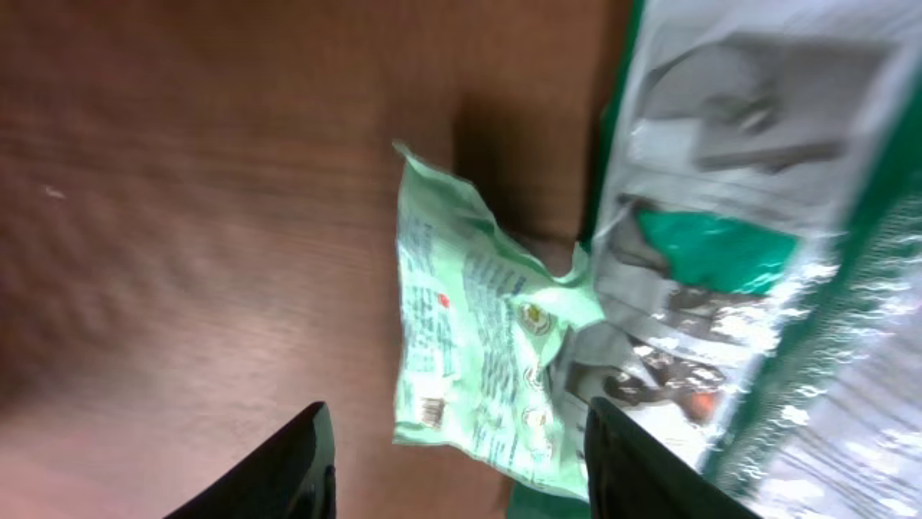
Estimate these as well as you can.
Q1. Quick one: fingertip distance to the light-green pouch?
1: 7 inches
2: 2 inches
3: 4 inches
4: 12 inches
A1. 2: 2 inches

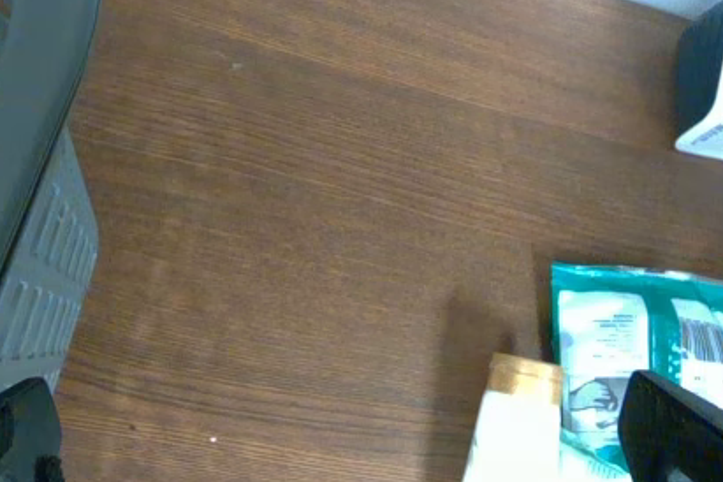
Q2. Quick one: fingertip distance to the printed barcode at (x=702, y=335)?
1: 16 inches
2: 8 inches
A2. 1: 16 inches

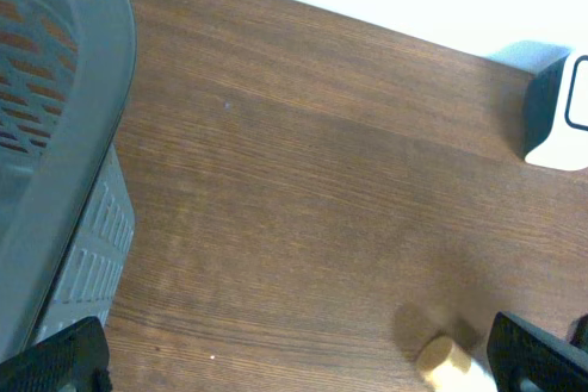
Q3. Quick one: fingertip distance to the grey basket at (x=28, y=44)?
1: 9 inches
2: 4 inches
3: 6 inches
A3. 1: 9 inches

